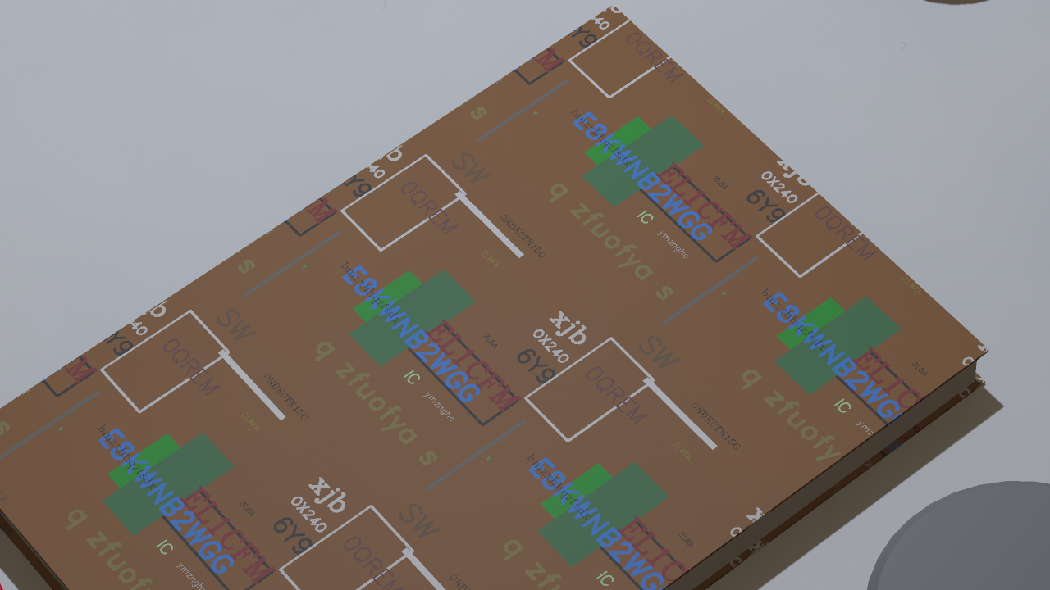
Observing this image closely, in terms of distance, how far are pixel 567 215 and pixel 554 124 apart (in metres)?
0.028

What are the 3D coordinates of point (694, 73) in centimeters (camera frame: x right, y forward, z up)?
(4.3, 87.7, 5.6)

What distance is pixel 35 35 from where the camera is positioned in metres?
0.894

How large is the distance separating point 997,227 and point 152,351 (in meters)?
0.209

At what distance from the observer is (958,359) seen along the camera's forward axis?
80.6cm

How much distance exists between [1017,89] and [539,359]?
15.0 cm

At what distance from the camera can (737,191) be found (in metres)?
0.837

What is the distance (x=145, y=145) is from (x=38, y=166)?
2.8 cm

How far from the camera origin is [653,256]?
827 millimetres

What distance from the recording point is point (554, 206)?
837 mm

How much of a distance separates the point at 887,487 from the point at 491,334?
10.0cm

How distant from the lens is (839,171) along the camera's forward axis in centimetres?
85.7

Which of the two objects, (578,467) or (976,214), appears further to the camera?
(976,214)

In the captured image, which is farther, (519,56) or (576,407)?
(519,56)

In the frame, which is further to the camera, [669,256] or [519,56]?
[519,56]

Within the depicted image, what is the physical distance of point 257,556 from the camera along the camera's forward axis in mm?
785

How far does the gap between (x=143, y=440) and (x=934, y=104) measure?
8.60 inches

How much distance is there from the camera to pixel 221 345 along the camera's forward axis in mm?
818

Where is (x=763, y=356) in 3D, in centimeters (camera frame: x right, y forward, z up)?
(5.6, 80.9, -1.5)

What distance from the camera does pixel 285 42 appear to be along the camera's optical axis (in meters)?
0.889

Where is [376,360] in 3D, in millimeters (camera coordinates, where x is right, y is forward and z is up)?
(-35, 814, -15)
